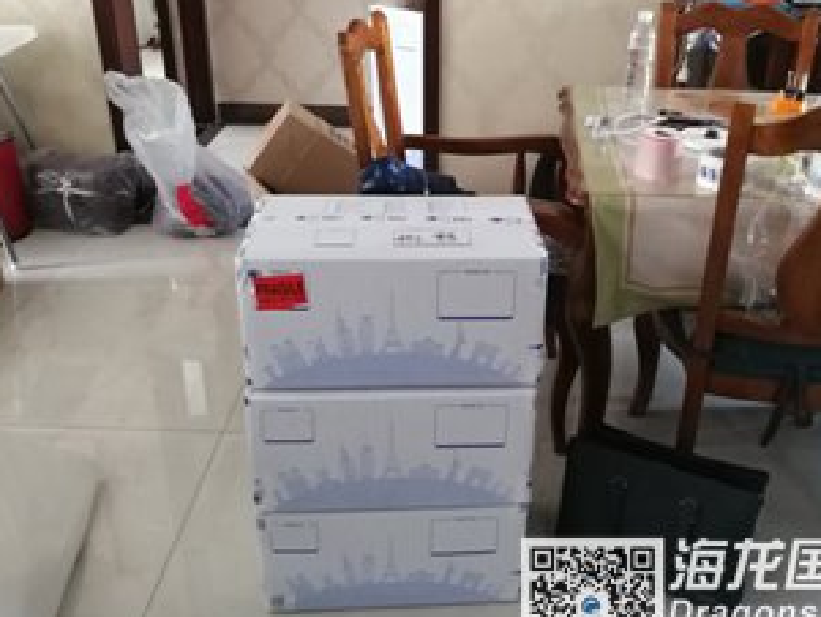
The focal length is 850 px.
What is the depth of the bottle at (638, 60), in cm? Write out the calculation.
Edges: (643, 9), (638, 110)
True span ≈ 25.7 cm
Span in the image = √((643 - 638)² + (110 - 9)²) = 101 px
Distance = focal length · true span / span in the image = 850 · 25.7 / 101 = 216.3 cm
